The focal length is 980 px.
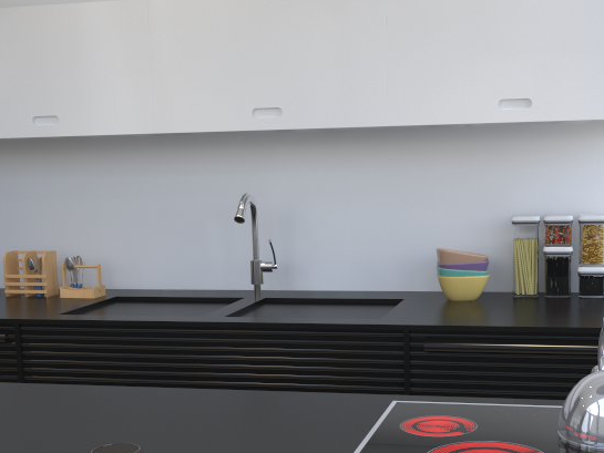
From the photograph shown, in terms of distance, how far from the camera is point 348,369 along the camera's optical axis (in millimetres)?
3297

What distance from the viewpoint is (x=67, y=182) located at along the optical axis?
175 inches

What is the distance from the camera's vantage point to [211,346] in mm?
3437

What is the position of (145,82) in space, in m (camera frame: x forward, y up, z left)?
(3.93, 0.56, 0.61)

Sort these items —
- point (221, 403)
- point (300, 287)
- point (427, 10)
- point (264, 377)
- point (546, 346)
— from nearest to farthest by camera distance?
1. point (221, 403)
2. point (546, 346)
3. point (264, 377)
4. point (427, 10)
5. point (300, 287)

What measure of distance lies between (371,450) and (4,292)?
2.79 meters

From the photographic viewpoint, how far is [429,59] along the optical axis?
3613 mm

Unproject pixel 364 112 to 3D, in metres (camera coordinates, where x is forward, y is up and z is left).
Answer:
(3.70, 0.42, -0.23)

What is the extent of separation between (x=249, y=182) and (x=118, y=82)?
0.67 metres

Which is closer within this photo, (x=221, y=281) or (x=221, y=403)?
(x=221, y=403)

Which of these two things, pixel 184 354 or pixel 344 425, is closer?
pixel 344 425

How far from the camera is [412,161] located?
4001 mm

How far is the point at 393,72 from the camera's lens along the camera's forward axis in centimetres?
365

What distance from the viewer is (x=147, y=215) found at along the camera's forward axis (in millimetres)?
4339

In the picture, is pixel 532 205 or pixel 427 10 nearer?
pixel 427 10

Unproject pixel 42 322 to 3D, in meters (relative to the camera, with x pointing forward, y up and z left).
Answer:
(3.59, -0.35, 0.94)

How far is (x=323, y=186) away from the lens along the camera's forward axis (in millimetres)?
4113

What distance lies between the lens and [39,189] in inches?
176

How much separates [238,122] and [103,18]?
2.23ft

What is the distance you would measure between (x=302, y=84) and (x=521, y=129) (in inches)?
34.8

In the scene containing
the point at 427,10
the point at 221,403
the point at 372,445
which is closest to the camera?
the point at 372,445

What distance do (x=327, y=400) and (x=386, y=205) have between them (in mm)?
1890

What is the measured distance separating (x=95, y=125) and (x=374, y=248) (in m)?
1.22
